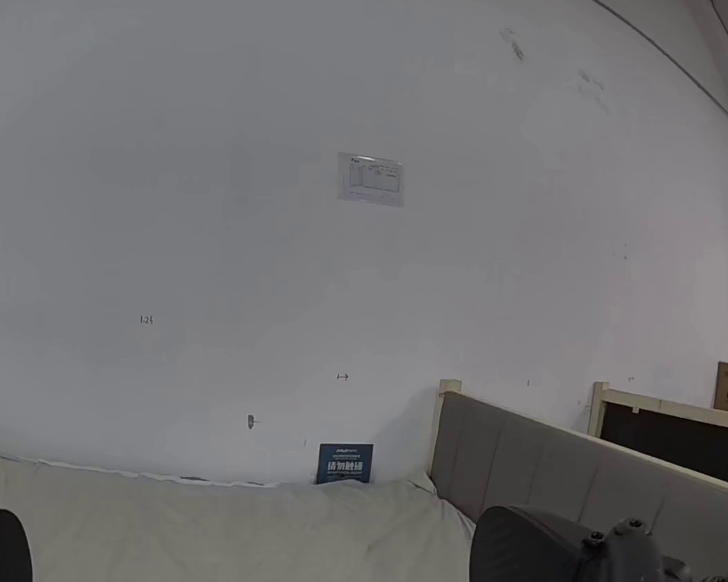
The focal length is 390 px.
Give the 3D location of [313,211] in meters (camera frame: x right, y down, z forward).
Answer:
(-0.150, -0.249, 1.209)

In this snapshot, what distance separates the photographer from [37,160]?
924 mm

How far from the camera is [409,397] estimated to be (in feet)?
4.150

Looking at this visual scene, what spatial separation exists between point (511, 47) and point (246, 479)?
209.3cm

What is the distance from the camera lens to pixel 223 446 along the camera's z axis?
106.3 cm

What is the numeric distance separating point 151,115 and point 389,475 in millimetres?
1421

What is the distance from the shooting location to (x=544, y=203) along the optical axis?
153.1 cm

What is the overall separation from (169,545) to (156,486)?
322 mm

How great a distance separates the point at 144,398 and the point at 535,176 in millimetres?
1661

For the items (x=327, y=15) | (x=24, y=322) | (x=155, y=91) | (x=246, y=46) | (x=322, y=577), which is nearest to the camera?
(x=322, y=577)

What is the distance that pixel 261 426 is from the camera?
1.106 meters

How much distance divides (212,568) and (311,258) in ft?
2.906

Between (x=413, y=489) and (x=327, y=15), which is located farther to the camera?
(x=327, y=15)

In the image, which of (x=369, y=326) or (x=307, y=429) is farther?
(x=369, y=326)

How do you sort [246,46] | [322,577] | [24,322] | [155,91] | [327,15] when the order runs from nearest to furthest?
[322,577] < [24,322] < [155,91] < [246,46] < [327,15]

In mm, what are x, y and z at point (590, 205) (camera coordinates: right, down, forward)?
(1063, -394, 1641)

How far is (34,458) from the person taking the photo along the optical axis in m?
0.838

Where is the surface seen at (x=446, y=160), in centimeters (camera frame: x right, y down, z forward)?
(31.5, -46.5, 138.4)

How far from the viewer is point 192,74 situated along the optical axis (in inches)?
43.83

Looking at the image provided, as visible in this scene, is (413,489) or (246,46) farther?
(246,46)

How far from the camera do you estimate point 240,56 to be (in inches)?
46.15

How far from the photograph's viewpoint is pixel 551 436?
730 millimetres

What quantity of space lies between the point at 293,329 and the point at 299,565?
682mm
